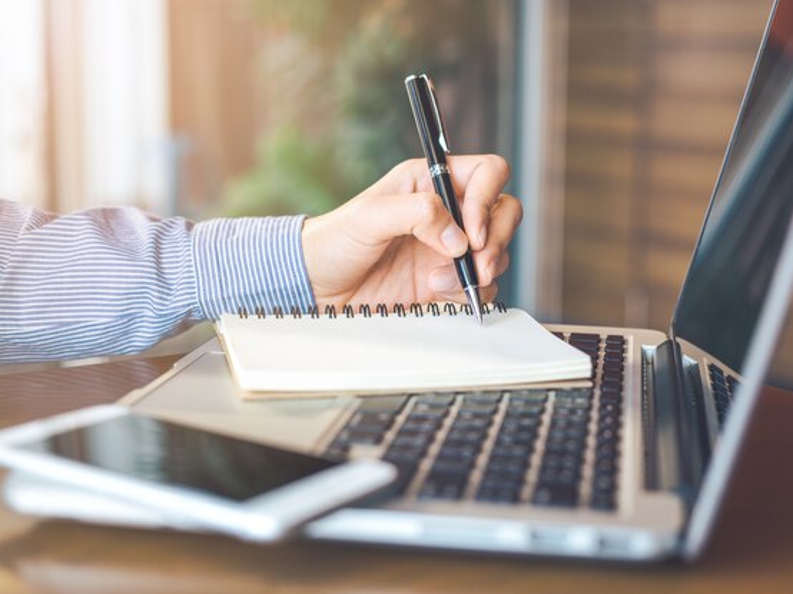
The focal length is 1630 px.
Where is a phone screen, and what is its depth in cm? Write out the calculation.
Location: (182, 455)
Edges: (22, 447), (337, 464)
Span in the image = √((337 - 22)² + (464 - 447)²) = 315 px
Actual span ≈ 11.7 cm
Depth = focal length × actual span / span in the image = 1630 × 11.7 / 315 = 60.5 cm
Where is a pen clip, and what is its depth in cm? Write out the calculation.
Location: (437, 113)
Edges: (425, 75), (447, 152)
Span in the image = √((447 - 425)² + (152 - 75)²) = 80 px
Actual span ≈ 4.5 cm
Depth = focal length × actual span / span in the image = 1630 × 4.5 / 80 = 91.7 cm
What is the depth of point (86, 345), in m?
0.929
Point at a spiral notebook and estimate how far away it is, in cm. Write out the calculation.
Location: (391, 349)
Edges: (225, 349), (586, 355)
Span in the image = √((586 - 225)² + (355 - 349)²) = 361 px
Actual span ≈ 16.4 cm
Depth = focal length × actual span / span in the image = 1630 × 16.4 / 361 = 74.0 cm
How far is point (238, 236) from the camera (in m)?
0.953
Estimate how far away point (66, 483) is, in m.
0.600
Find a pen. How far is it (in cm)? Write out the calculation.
Location: (443, 172)
Edges: (414, 75), (480, 324)
Span in the image = √((480 - 414)² + (324 - 75)²) = 258 px
Actual span ≈ 14.4 cm
Depth = focal length × actual span / span in the image = 1630 × 14.4 / 258 = 91.0 cm
